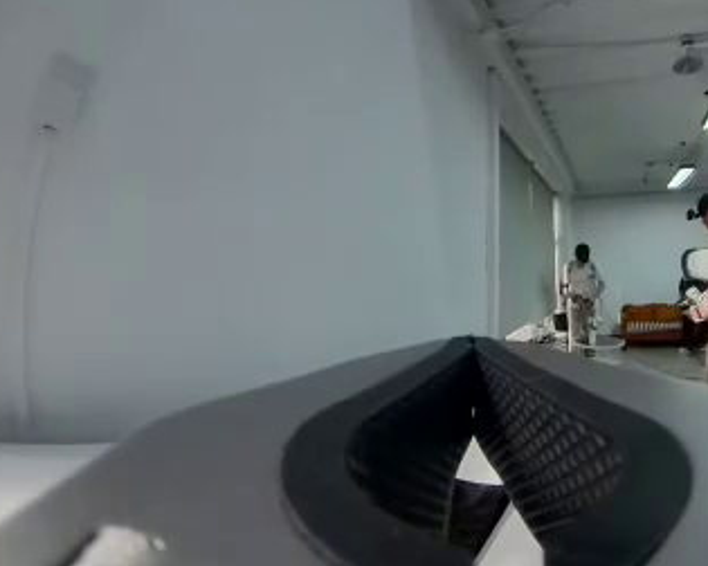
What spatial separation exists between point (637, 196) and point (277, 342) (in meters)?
4.714

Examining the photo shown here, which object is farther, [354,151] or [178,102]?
[354,151]

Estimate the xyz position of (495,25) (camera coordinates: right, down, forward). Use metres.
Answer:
(0.792, -1.551, 1.516)

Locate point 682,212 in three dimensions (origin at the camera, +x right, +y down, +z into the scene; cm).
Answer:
(415.1, -60.1, 297.7)

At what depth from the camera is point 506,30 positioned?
1.473 metres

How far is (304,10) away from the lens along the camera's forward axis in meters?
0.764

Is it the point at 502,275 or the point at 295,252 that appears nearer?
the point at 295,252

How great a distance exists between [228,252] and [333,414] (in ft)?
2.410

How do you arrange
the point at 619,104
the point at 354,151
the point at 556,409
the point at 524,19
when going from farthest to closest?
the point at 619,104, the point at 524,19, the point at 354,151, the point at 556,409

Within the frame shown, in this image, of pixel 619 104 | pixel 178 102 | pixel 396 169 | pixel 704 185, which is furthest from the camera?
pixel 704 185

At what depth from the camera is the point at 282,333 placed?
2.910ft

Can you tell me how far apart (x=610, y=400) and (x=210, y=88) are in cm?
82.0

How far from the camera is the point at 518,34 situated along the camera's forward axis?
162.5 cm

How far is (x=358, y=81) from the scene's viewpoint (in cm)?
96.4

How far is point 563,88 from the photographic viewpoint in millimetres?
2066

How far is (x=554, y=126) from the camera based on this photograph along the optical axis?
272.0 centimetres

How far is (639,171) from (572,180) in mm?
950

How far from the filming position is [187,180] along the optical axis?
0.671 metres

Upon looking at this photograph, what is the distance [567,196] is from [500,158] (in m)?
2.272

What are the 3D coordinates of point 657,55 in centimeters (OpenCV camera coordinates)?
(207.6, -149.3, 132.7)

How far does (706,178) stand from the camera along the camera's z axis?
267.3 centimetres

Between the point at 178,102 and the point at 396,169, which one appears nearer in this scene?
the point at 178,102

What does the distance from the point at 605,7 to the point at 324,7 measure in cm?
178.1
